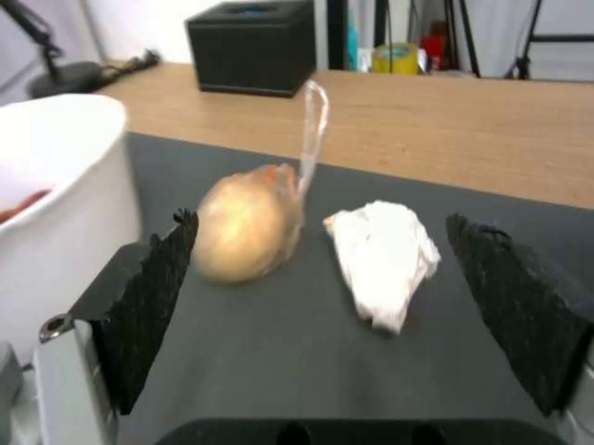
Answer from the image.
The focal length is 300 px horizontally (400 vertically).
1. Give the depth of the spot at column 269, row 334 relative to the camera.
22.3 cm
2. How far are the spot at column 231, row 253 and the spot at column 320, row 196 from each other?
11.6 cm
3. I'd like the distance from the camera to the spot at column 318, row 388.
19.4 cm
